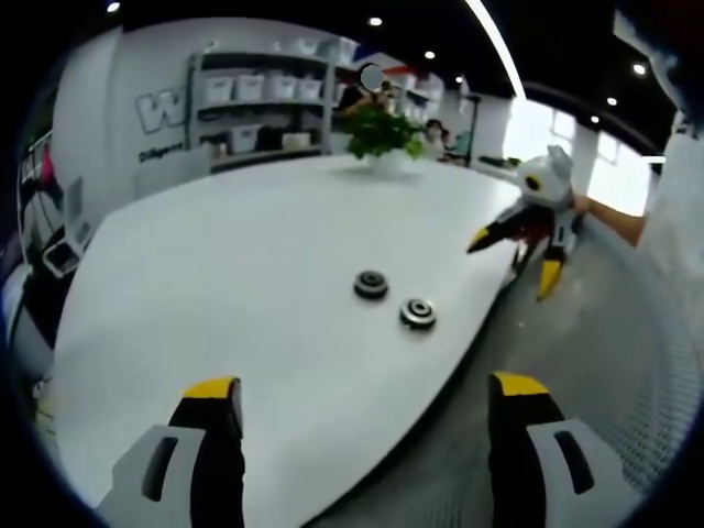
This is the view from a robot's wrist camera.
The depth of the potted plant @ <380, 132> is 0.778 m.
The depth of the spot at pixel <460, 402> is 0.191 m.
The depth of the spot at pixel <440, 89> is 3.476 m.
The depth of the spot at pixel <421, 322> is 0.245 m.
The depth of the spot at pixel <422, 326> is 0.249 m.
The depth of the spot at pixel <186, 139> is 1.609 m.
